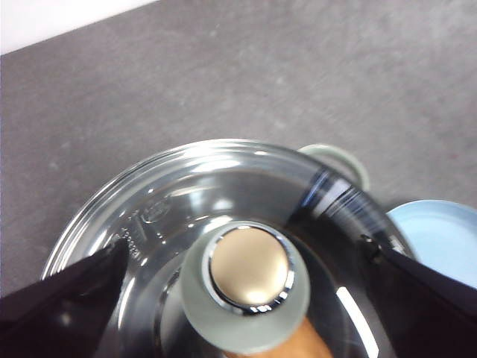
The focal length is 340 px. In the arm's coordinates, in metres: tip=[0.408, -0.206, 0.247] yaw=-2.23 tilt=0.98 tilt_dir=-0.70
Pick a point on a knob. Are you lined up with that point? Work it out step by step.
Knob: at (250, 286)
Going straight down, the gripper lands at: (240, 282)
Error right in the image ≈ 0.004 m
Error up in the image ≈ -0.002 m
Image right, in the arm's axes = (cos(yaw), sin(yaw)) = (cos(-2.23), sin(-2.23)) = (-0.612, -0.790)
Image up, in the arm's axes = (-sin(yaw), cos(yaw)) = (0.790, -0.612)
Move = error right * image right + error up * image up = 0.004 * (-0.612, -0.790) + (-0.002) * (0.790, -0.612) = (-0.004, -0.002) m
New position = tip + move = (0.408, -0.206) + (-0.004, -0.002) = (0.404, -0.208) m
Length of the move = sqrt((-0.004)^2 + (-0.002)^2) = 0.004 m
Lined up (within 0.02 m)? 0.004 < 0.02, so yes
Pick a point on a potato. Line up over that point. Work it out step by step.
Potato: at (298, 347)
Going straight down, the gripper lands at: (240, 282)
Error right in the image ≈ 0.044 m
Error up in the image ≈ -0.013 m
Image right, in the arm's axes = (cos(yaw), sin(yaw)) = (cos(-2.23), sin(-2.23)) = (-0.612, -0.790)
Image up, in the arm's axes = (-sin(yaw), cos(yaw)) = (0.790, -0.612)
Move = error right * image right + error up * image up = 0.044 * (-0.612, -0.790) + (-0.013) * (0.790, -0.612) = (-0.037, -0.027) m
New position = tip + move = (0.408, -0.206) + (-0.037, -0.027) = (0.371, -0.233) m
Length of the move = sqrt((-0.037)^2 + (-0.027)^2) = 0.046 m
Already lined up (within 0.02 m)? 0.046 >= 0.02, so no
